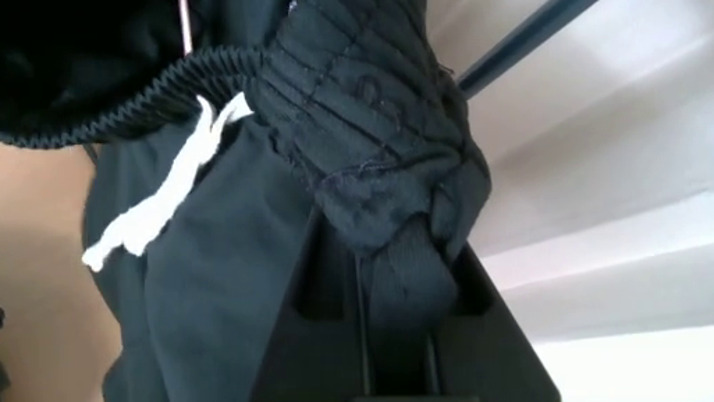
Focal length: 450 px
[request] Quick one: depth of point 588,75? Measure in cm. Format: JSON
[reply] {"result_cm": 51.6}
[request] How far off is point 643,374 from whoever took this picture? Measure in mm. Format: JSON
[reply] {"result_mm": 620}
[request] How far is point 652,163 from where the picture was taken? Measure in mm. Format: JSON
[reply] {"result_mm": 494}
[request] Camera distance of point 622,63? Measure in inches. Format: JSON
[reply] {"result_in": 18.9}
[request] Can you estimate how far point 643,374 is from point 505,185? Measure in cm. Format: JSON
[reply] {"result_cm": 31.3}
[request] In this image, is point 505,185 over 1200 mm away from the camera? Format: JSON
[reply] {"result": false}
